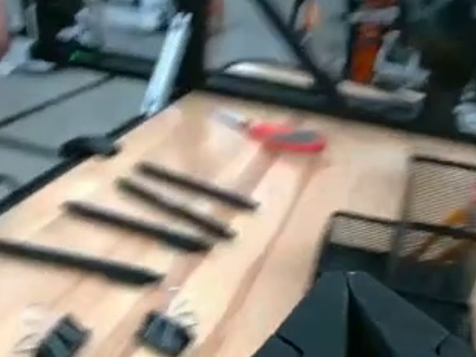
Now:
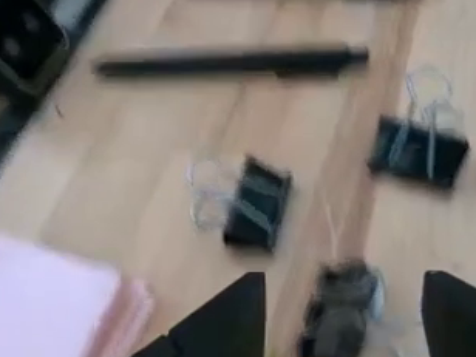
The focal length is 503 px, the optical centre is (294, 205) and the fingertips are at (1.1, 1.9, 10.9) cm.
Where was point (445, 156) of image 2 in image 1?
[177, 340]
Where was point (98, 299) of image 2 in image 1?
out of view
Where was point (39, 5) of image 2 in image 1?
out of view
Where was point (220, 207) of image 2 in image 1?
[37, 342]
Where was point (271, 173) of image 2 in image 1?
[78, 329]
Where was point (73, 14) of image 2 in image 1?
out of view
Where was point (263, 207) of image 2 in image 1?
[65, 347]
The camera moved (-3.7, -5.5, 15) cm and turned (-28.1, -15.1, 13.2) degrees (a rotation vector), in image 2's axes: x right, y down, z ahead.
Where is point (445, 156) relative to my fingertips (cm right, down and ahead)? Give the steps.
Same point in image 1: (177, 340)
Lens distortion: small
Without the rotation = (177, 340) rotated by (28.1, 15.1, -13.2) degrees = (318, 96)
Disparity in x = 318 - 445 = -127 px
Pixels from centre = 318 - 294 = 24 px
Depth = (focal length × move right - pixels from centre × move ahead) / disparity = (503 × (-3.7) - 24 × 15) / (-127) = (-1861.1 - 360) / (-127) = -2221.1 / (-127) = 17.5 cm
Right of the camera = (x - centre x) × depth / focal length = (445 - 294) × 17.5 / 503 = 5.3 cm
Down from the camera = (y - centre y) × depth / focal length = (156 - 205) × 17.5 / 503 = -1.7 cm
From the fingertips = (right, down, depth) - fingertips = (5.3, -1.7, 17.5) - (1.1, 1.9, 10.9) = (4.2, -3.6, 6.6) cm
Between the fingers? no
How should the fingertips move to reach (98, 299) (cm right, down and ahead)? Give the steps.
Same point in image 1: out of view, so can't triangulate
Depth by eye ≈ 17.3 cm
Right of the camera = (x - centre x) × depth / focal length = (98 - 294) × 17.3 / 503 = -6.7 cm
Down from the camera = (y - centre y) × depth / focal length = (299 - 205) × 17.3 / 503 = 3.2 cm
From the fingertips = (right, down, depth) - fingertips = (-6.7, 3.2, 17.3) - (1.1, 1.9, 10.9) = (-7.8, 1.3, 6.4) cm
Between the fingers? no
